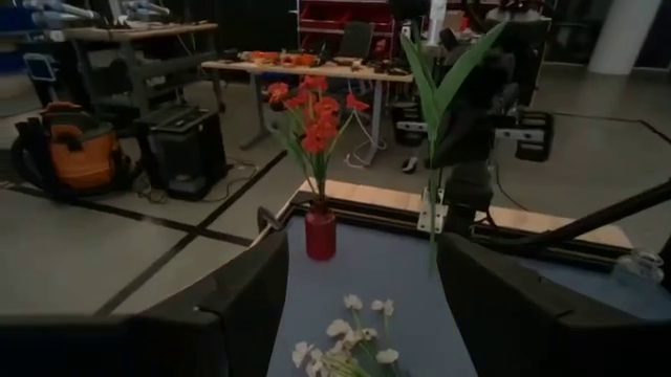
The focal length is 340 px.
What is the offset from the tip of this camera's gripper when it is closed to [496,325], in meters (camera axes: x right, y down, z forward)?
(0.026, 0.011, -0.033)

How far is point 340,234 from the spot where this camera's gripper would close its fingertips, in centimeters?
62.7

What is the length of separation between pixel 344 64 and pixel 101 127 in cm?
194.3

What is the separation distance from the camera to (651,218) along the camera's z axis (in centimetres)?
217.0

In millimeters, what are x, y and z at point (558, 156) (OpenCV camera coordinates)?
(2002, -319, 3055)

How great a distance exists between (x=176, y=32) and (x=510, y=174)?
10.959 feet

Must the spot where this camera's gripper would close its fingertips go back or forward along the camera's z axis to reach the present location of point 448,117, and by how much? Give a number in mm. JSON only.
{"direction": "forward", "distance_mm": 269}

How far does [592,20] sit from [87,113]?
6666mm

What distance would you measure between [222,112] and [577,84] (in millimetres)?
5284

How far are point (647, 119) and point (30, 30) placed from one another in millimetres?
6561

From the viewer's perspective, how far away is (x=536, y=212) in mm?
2272

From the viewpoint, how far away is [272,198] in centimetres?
247.3

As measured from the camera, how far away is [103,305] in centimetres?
160.4

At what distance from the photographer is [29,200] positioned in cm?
240.5

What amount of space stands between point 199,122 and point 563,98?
478.5 cm

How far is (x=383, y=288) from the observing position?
0.596 metres

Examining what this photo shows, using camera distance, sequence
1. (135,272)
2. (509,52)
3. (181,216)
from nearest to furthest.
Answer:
1. (509,52)
2. (135,272)
3. (181,216)

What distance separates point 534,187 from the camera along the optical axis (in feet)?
8.397

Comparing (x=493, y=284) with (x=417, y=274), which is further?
(x=417, y=274)

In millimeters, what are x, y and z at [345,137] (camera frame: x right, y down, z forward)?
(80, -552, 3478)

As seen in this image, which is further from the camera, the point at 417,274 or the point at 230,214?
the point at 230,214

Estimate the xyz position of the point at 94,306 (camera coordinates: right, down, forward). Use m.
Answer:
(-1.154, 0.545, 1.598)

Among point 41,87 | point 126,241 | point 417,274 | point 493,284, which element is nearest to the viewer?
point 493,284

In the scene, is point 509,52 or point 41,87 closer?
point 509,52

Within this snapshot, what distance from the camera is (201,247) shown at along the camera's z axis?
1977 millimetres

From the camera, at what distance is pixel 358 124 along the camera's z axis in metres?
3.753

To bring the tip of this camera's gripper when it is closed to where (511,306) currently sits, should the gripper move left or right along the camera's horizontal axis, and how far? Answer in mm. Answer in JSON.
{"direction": "right", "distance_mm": 26}
